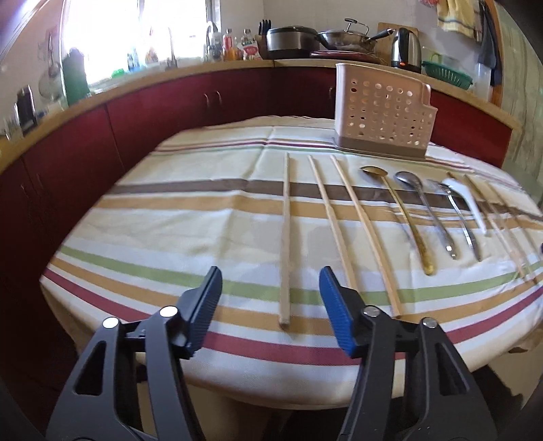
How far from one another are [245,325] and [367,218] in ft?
0.48

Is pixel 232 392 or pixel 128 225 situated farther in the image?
pixel 128 225

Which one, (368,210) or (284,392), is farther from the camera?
(368,210)

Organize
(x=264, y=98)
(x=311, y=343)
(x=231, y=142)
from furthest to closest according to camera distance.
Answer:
(x=264, y=98) > (x=231, y=142) > (x=311, y=343)

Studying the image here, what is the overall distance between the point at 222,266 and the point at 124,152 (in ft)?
2.11

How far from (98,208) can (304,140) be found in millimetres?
363

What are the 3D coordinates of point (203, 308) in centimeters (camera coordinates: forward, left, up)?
(8.1, 2.9, -3.9)

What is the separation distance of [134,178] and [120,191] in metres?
0.04

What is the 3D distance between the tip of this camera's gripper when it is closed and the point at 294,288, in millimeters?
25

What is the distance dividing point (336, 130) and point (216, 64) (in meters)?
0.62

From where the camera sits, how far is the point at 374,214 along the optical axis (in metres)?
0.20

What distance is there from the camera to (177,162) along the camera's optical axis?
12.32 inches

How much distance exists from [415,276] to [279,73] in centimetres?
105.1

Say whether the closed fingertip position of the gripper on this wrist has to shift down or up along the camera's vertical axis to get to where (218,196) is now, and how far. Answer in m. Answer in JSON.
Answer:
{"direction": "up", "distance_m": 0.060}

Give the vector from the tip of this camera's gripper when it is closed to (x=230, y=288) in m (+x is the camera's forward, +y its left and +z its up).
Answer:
(0.013, 0.030, -0.016)

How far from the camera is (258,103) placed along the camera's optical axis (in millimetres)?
889

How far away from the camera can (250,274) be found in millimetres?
153

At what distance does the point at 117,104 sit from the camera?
1.447 ft

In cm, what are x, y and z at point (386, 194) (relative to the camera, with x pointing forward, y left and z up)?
(22.4, -13.8, 2.9)

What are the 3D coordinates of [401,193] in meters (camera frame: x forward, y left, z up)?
(0.226, -0.163, 0.032)

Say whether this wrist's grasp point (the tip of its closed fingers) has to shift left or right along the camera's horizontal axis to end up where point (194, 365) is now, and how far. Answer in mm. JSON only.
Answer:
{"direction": "left", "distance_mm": 47}

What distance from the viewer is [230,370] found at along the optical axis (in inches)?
3.88

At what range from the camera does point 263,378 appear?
0.311 feet

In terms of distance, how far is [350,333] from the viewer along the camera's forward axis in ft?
0.22

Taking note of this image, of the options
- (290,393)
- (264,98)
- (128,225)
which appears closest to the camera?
(290,393)

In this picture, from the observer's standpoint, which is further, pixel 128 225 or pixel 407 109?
pixel 407 109

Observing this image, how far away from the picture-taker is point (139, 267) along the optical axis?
157mm
